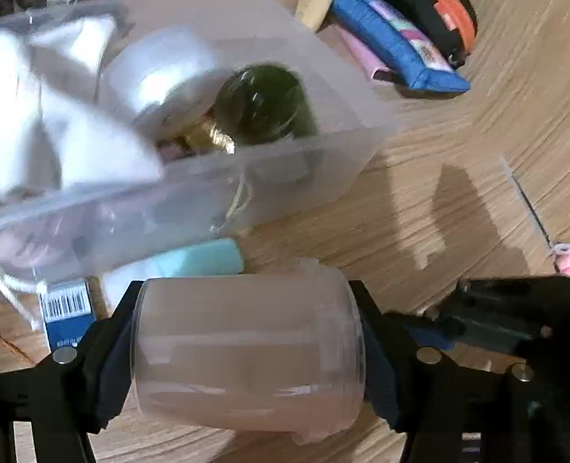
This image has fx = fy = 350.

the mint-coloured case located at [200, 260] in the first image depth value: 17.5 cm
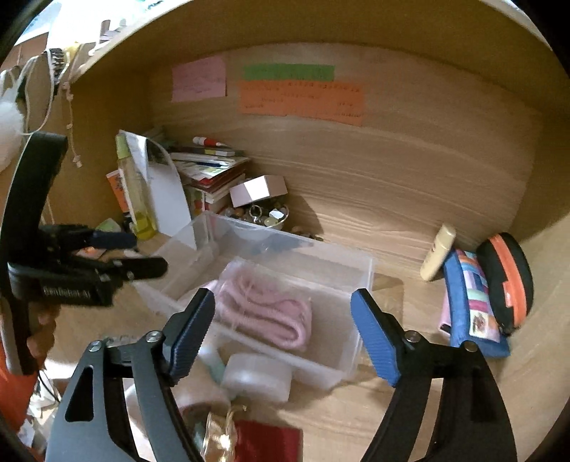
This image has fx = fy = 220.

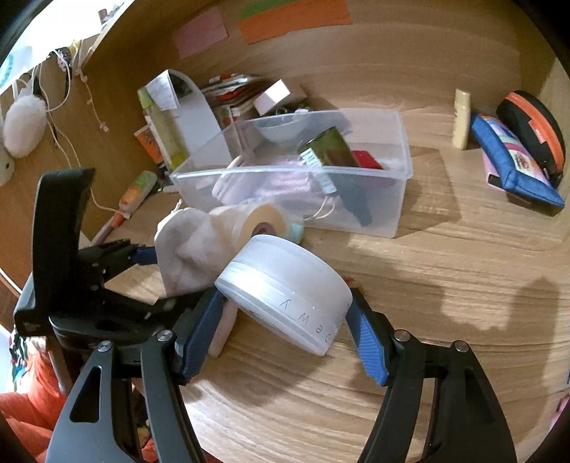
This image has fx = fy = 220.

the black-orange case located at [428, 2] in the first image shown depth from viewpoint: 29.6 cm
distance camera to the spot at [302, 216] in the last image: 21.9 cm
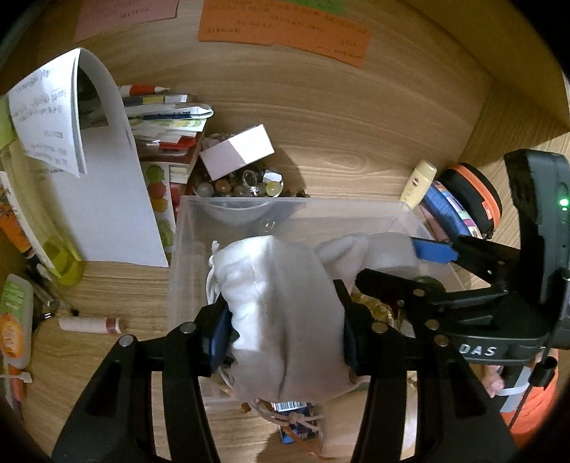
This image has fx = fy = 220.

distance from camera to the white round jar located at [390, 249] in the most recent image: 15.7 cm
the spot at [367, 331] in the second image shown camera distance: 8.8 cm
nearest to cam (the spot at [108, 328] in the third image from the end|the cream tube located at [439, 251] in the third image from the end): the spot at [108, 328] in the third image from the end
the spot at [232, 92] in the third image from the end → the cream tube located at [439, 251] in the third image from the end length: 43.8 cm
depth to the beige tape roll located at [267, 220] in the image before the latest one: 17.2 cm
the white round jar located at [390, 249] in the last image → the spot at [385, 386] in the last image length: 12.6 cm
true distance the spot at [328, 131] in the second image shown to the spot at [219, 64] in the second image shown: 24.0 cm
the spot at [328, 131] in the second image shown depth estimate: 31.0 cm
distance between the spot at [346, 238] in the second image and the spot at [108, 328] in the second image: 43.3 cm
